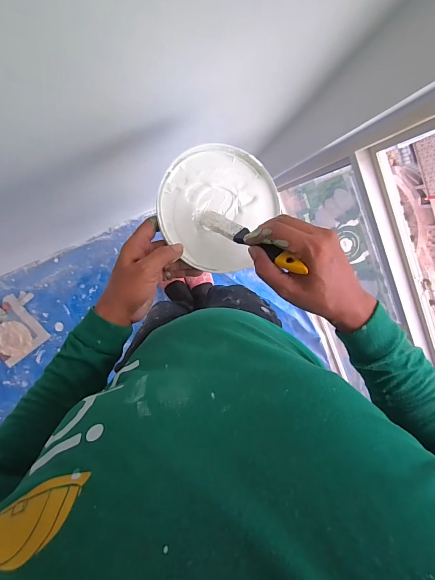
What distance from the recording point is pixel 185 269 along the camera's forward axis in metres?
0.46

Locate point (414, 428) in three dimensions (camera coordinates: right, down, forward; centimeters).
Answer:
(21.5, 15.1, 36.1)

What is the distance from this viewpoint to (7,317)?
166.7 centimetres

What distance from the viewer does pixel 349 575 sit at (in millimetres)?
158

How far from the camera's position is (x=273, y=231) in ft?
1.15

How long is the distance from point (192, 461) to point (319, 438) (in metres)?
0.08

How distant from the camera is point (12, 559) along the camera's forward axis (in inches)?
7.07

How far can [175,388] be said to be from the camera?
0.879 ft

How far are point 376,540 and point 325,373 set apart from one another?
125mm

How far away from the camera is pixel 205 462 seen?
0.680 feet

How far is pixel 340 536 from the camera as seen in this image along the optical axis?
17.2 centimetres

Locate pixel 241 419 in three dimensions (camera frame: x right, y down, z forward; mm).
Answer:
(17, 92, 234)

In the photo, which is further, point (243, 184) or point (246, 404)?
point (243, 184)

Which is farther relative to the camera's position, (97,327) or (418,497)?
(97,327)

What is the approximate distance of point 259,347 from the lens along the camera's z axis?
32.5 centimetres

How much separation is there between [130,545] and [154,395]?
101 mm

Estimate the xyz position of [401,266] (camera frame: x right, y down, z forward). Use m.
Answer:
(0.443, -0.056, 0.795)

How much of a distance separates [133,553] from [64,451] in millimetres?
90

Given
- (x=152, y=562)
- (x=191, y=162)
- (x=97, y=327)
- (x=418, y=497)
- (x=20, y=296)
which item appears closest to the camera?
(x=152, y=562)

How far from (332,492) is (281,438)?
41mm

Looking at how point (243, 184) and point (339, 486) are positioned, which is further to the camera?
point (243, 184)

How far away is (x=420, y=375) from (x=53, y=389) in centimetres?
41.6

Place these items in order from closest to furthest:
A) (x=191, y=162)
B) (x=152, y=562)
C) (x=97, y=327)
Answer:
(x=152, y=562), (x=97, y=327), (x=191, y=162)
